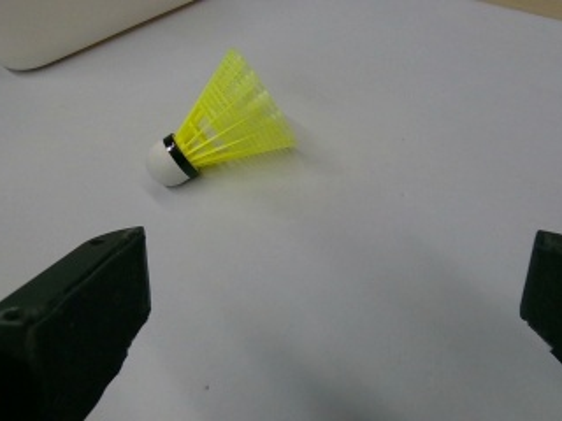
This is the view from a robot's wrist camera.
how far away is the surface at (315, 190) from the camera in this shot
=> 21.2 centimetres
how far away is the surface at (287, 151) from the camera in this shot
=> 23.6 centimetres
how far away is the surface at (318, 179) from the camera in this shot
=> 21.7 centimetres
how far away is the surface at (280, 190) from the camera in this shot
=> 21.5 centimetres
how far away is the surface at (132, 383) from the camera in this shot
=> 15.6 centimetres
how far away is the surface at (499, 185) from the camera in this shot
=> 19.7 centimetres
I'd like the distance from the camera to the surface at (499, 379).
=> 13.8 centimetres
